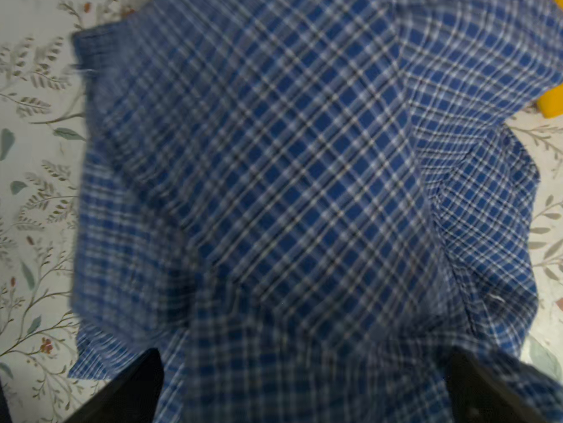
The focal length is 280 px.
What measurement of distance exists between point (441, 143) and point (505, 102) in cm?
2.6

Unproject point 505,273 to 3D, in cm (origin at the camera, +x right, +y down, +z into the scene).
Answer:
(11.0, 2.8, 13.3)

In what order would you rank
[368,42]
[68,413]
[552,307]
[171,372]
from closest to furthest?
[368,42], [171,372], [552,307], [68,413]

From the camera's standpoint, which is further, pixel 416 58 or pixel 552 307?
pixel 552 307

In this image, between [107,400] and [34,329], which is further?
[34,329]

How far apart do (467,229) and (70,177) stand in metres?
0.304

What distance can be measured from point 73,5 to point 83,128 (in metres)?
0.091

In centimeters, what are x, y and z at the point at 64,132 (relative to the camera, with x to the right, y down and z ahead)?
(-18.5, -6.4, 25.8)

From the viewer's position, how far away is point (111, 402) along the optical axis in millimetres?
77

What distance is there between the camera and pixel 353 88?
2.84 inches

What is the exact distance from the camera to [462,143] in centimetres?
11.1

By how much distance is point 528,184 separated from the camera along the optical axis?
0.438ft

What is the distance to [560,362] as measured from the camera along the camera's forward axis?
0.486ft

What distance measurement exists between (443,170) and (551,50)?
0.051 m

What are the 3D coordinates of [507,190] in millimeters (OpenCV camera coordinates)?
(110, -9, 129)

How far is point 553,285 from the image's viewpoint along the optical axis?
0.145m

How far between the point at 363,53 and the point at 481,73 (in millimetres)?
46

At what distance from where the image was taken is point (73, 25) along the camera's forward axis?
0.240 m

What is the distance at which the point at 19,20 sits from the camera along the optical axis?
0.260m

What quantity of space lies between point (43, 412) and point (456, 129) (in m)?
0.432

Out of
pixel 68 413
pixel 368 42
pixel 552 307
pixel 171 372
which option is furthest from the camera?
pixel 68 413

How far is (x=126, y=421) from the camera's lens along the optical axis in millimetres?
83

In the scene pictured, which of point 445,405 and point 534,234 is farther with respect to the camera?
point 534,234
